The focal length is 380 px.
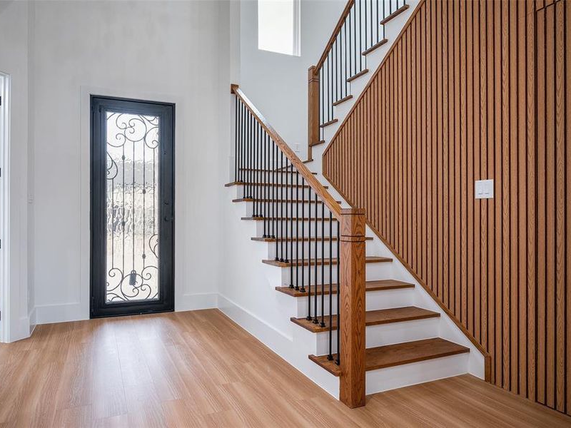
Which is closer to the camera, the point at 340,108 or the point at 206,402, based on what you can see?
the point at 206,402

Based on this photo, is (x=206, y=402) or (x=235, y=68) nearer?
(x=206, y=402)

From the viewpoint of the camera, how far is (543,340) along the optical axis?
225 cm

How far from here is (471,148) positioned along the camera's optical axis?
270cm

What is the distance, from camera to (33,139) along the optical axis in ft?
11.9

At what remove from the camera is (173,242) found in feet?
14.1

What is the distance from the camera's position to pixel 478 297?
8.66 ft

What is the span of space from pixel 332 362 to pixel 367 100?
246 cm

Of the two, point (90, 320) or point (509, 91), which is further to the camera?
point (90, 320)

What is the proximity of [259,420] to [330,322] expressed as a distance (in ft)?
2.26

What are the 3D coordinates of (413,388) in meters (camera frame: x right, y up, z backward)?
(0.82, -1.11, -2.47)

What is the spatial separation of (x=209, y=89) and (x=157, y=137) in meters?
0.86

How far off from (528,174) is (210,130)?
3.28 metres

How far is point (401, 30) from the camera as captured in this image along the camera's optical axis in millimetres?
3333

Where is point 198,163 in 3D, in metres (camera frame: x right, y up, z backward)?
(-1.01, 0.58, -4.42)

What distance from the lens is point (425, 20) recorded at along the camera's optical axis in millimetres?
3101

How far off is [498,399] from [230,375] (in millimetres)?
1679

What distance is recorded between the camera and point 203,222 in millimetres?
4433

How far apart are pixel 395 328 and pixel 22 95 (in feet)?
11.9

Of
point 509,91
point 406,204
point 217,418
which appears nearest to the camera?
point 217,418

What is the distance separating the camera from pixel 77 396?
89.8 inches

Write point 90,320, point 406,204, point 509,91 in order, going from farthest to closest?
point 90,320 > point 406,204 > point 509,91

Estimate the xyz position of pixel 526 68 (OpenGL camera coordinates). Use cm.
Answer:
(145, 88, -234)
